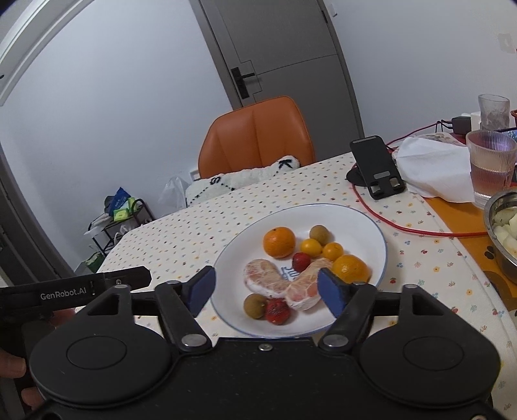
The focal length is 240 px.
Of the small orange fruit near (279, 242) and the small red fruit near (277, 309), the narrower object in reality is the small red fruit.
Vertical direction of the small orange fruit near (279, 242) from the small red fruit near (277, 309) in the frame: up
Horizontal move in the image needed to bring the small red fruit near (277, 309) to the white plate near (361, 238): right.
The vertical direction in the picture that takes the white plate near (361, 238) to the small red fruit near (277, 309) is down.
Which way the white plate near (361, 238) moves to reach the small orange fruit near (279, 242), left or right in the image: left.
